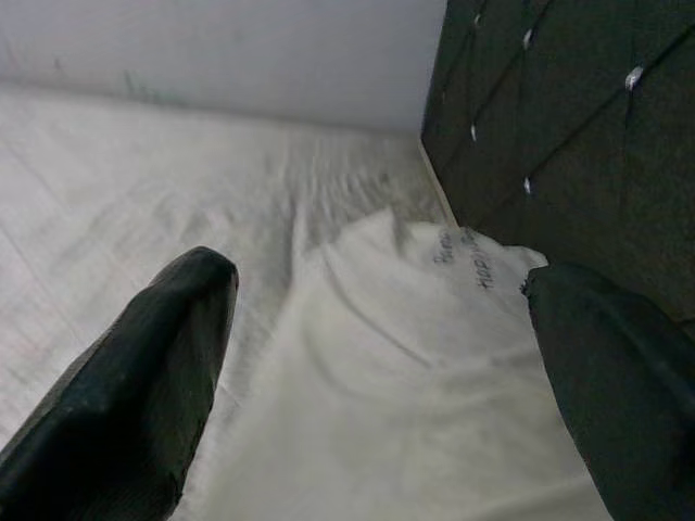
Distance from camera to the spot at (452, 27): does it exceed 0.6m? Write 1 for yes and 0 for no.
1
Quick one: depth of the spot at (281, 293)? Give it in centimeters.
65.3cm
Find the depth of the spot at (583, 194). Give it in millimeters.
495mm
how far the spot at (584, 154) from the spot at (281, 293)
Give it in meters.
0.430m
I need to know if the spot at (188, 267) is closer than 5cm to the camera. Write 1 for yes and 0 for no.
0
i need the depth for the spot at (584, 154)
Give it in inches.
19.6in
